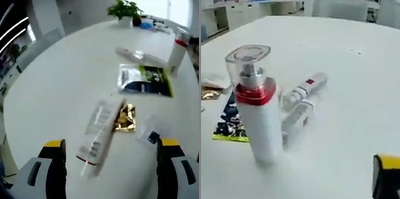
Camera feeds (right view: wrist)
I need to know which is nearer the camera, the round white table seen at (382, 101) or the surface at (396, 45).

the round white table seen at (382, 101)

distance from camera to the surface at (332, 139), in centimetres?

about 26.2 centimetres

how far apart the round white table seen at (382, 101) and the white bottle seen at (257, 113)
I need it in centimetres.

about 28.4 centimetres

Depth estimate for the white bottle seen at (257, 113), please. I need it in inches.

about 6.3 inches

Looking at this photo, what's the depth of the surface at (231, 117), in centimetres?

about 29.6 centimetres

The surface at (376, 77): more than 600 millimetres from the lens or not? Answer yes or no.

no

